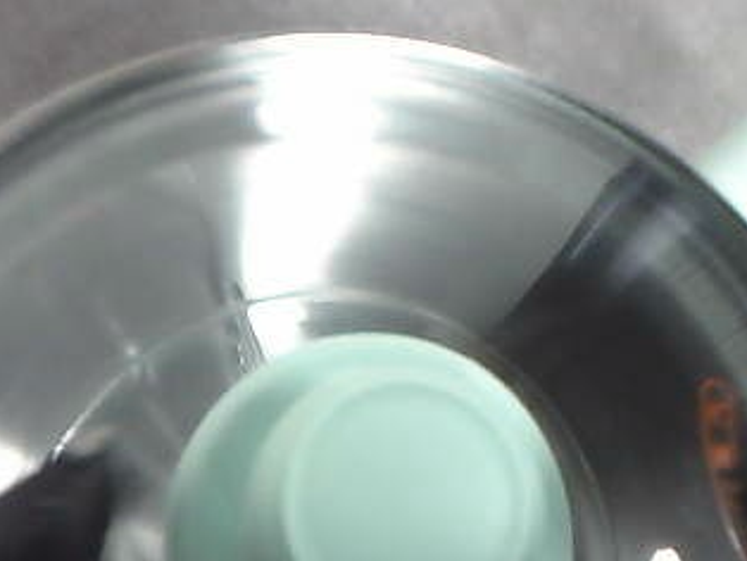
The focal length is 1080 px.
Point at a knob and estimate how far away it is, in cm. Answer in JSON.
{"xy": [367, 540], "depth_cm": 10.7}
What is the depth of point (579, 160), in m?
0.178
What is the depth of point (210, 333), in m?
0.181
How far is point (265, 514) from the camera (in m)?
0.110
